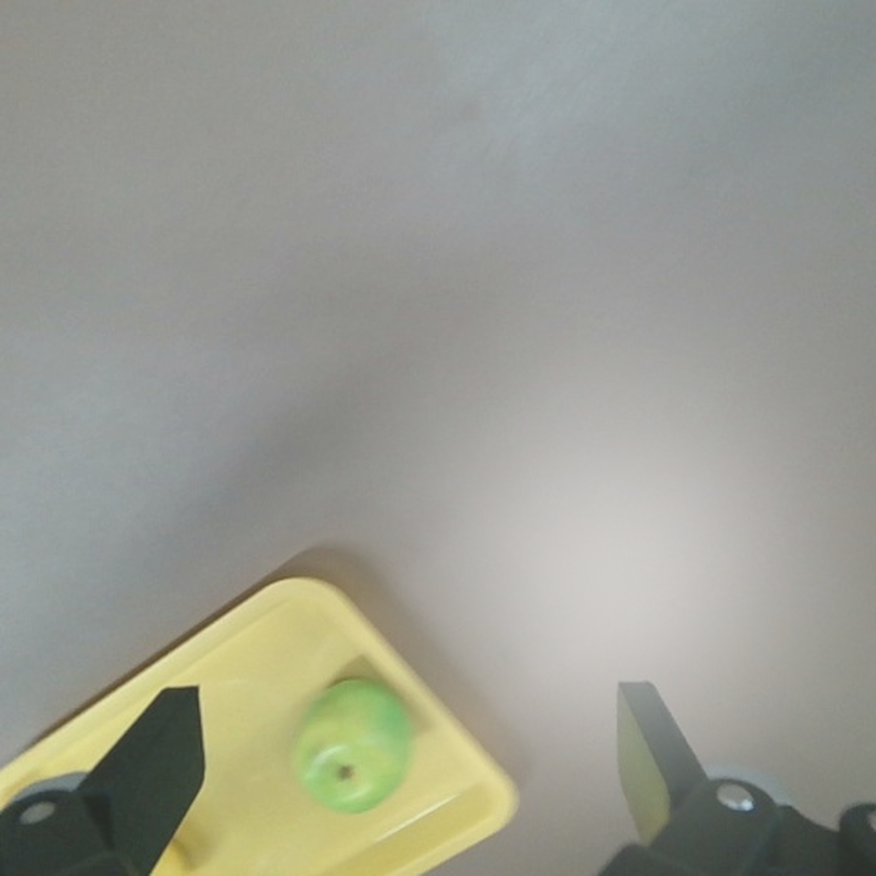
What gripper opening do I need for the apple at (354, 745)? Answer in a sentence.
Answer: The physical width of the apple at (354, 745) comes out to 8.7 cm.
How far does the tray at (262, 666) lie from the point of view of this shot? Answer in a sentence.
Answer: The distance between the lens and the tray at (262, 666) is 51.9 cm.
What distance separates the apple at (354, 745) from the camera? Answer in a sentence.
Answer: Seen from the camera, the apple at (354, 745) lies at a depth of 46.8 cm.
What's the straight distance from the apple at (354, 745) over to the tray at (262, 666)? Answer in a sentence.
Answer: distance from the apple at (354, 745) to the tray at (262, 666) is roughly 9.8 cm
